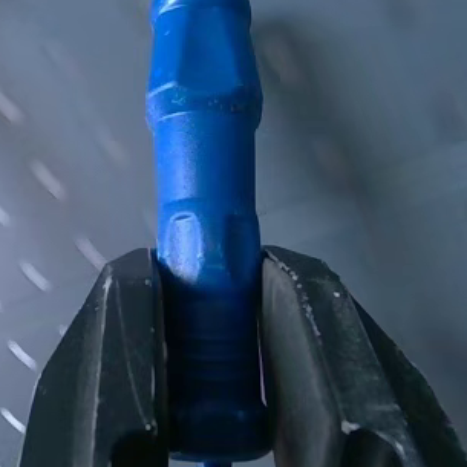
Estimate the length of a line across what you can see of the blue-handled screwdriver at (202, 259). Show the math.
True span ≈ 1.6 cm
Edges: (158, 260), (261, 258)
Apparent span = √((261 − 158)² + (260 − 258)²) = 103 px
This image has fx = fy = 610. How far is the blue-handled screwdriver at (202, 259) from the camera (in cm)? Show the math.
Distance = focal length × true span / apparent span = 610 × 1.6 / 103 = 9.5 cm
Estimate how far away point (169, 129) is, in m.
0.099
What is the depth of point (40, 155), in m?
0.176
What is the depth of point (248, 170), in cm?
9.7
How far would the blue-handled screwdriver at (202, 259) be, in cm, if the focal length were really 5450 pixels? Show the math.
Distance = focal length × true span / apparent span = 5450 × 1.6 / 103 = 84.7 cm
